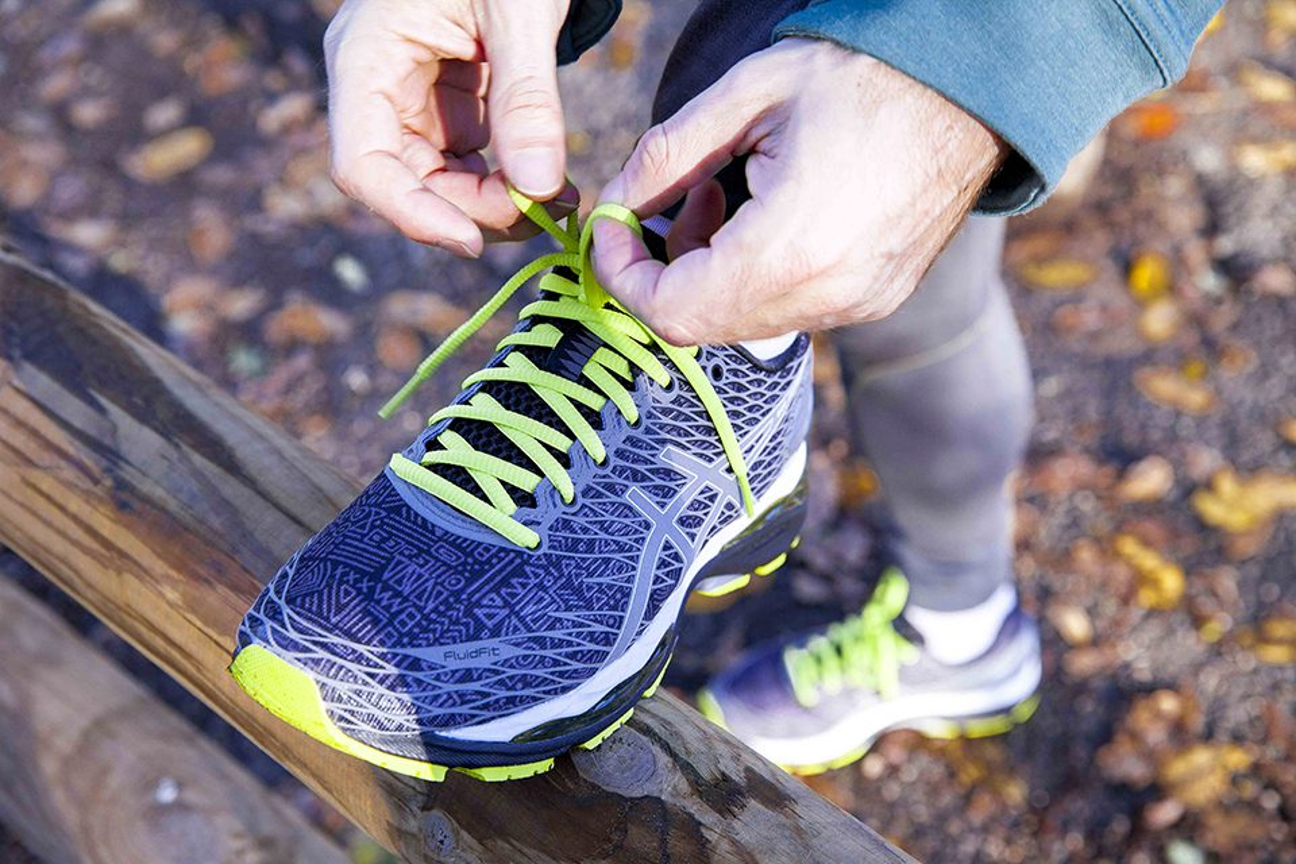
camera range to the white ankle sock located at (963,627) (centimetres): 103.1
